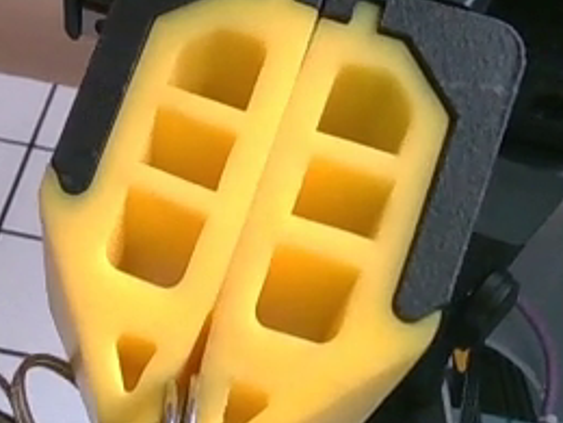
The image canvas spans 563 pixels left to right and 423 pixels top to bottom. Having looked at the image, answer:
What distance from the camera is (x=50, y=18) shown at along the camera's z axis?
29.34 inches

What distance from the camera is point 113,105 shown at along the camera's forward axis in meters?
0.11

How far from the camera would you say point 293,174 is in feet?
0.35

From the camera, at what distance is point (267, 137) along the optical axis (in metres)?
0.11

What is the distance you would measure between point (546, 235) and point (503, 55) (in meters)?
0.63

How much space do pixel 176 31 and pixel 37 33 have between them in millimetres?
687

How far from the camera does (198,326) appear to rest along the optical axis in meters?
0.10

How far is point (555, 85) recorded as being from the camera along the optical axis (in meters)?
0.14

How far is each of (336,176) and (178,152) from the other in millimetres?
20

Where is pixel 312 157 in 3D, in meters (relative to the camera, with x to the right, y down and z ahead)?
(0.004, -0.007, 0.107)

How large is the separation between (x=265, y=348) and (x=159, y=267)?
0.02 meters

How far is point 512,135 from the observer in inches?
6.15

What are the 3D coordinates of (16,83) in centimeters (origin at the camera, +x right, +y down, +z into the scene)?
(-22.3, -10.8, 69.6)

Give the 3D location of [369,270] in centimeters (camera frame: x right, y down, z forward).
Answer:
(1.0, 0.7, 10.5)

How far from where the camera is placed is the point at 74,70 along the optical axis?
77.3cm

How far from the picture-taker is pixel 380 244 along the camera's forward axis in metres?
0.11

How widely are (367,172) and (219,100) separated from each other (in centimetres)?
2.4
